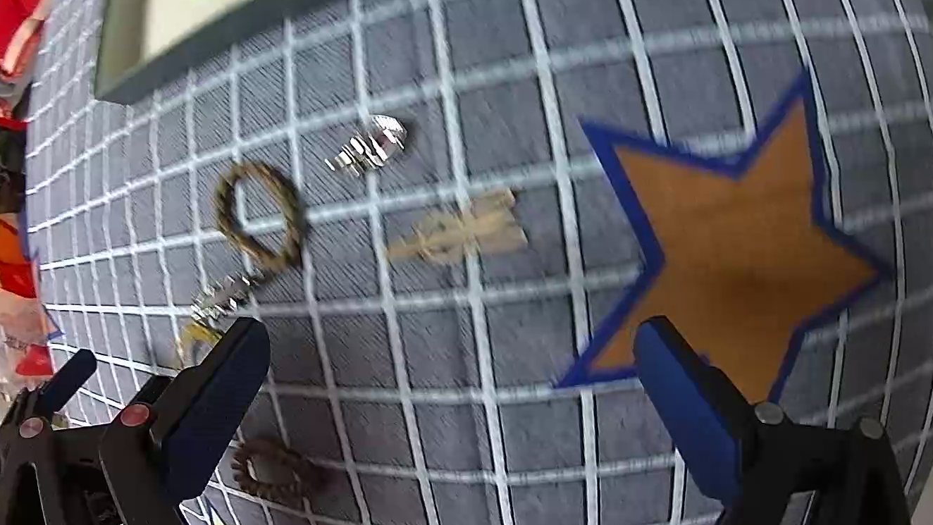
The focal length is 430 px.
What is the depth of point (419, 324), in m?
0.173
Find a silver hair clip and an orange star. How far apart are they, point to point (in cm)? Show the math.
Silver hair clip: at (365, 151), depth ≈ 18.0 cm
Orange star: at (749, 263), depth ≈ 13.5 cm
Gap across the image ≈ 15.6 cm
Depth gap = 18.0 - 13.5 = 4.5 cm
Total distance = sqrt(gap across the image^2 + depth gap^2) = sqrt(15.6^2 + 4.5^2) = 16.2 cm
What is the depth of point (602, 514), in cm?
14.7
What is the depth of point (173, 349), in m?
0.222
